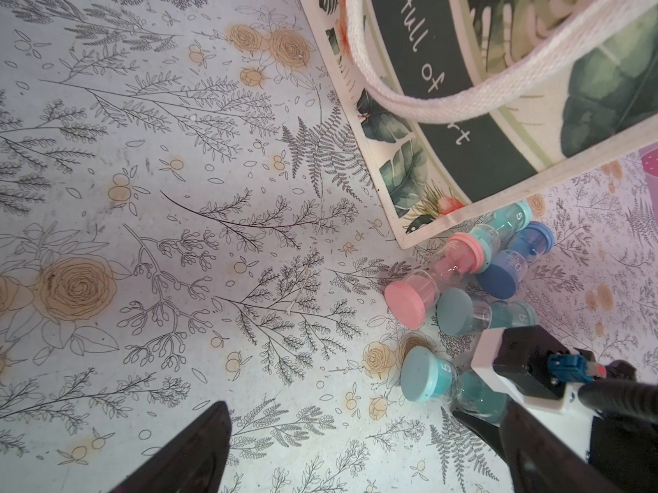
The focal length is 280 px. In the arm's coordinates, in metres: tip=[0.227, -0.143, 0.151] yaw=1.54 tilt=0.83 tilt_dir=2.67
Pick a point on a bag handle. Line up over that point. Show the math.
Bag handle: at (607, 16)
Where the gripper would land: (293, 368)
Gap right in the picture ≈ 0.074 m
Gap up in the picture ≈ 0.134 m
Picture right, in the arm's axes = (cos(yaw), sin(yaw)) = (cos(1.54), sin(1.54)) = (0.031, 1.000)
Picture up, in the arm's axes = (-sin(yaw), cos(yaw)) = (-1.000, 0.031)
Move = gap right × picture right + gap up × picture up = 0.074 × (0.031, 1.000) + 0.134 × (-1.000, 0.031) = (-0.132, 0.078) m
Goal = tip + move = (0.227, -0.143) + (-0.132, 0.078) = (0.095, -0.065) m
Distance to move = √((-0.132)² + 0.078²) = 0.153 m
Lined up before the move (within 0.02 m)? 0.153 ≥ 0.02, so no
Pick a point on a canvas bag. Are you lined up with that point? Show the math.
Canvas bag: at (588, 77)
Where the gripper would land: (293, 368)
Gap right in the picture ≈ 0.100 m
Gap up in the picture ≈ 0.137 m
Picture right, in the arm's axes = (cos(yaw), sin(yaw)) = (cos(1.54), sin(1.54)) = (0.031, 1.000)
Picture up, in the arm's axes = (-sin(yaw), cos(yaw)) = (-1.000, 0.031)
Move = gap right × picture right + gap up × picture up = 0.100 × (0.031, 1.000) + 0.137 × (-1.000, 0.031) = (-0.134, 0.104) m
Goal = tip + move = (0.227, -0.143) + (-0.134, 0.104) = (0.093, -0.039) m
Distance to move = √((-0.134)² + 0.104²) = 0.170 m
Lined up (within 0.02 m)? 0.170 ≥ 0.02, so no
